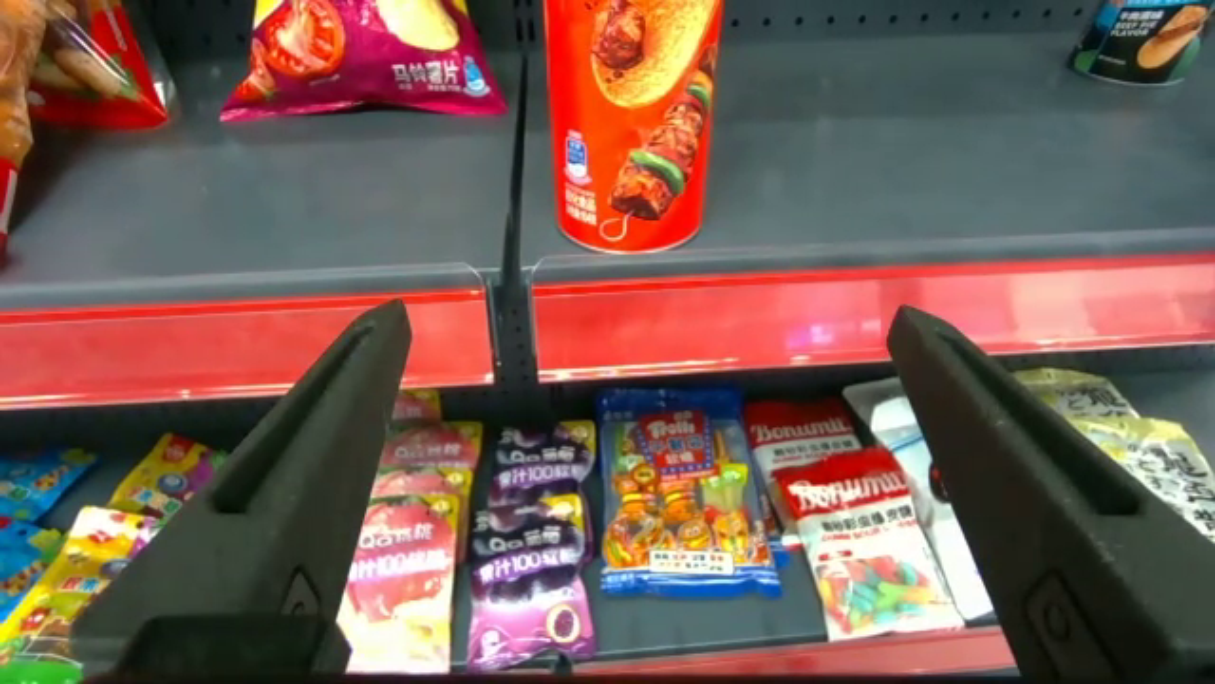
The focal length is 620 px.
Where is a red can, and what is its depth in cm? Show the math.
Position in the image: (627, 114)
Endpoints: (553, 126), (710, 126)
Apparent size = 710 - 553 = 157 px
True size ≈ 6.0 cm
Depth = focal length × true size / apparent size = 620 × 6.0 / 157 = 23.7 cm
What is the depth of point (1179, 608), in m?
0.065
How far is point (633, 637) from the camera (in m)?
0.545
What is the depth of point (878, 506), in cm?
59.9
